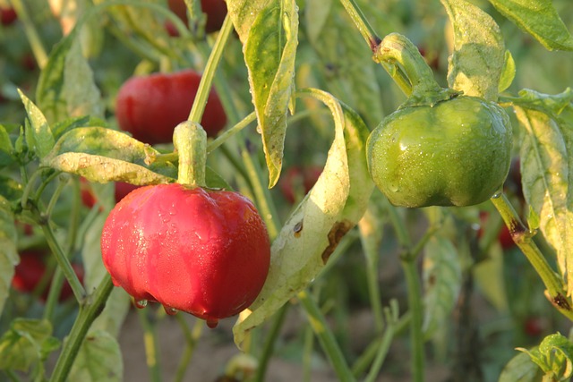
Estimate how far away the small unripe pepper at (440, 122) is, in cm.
59.3
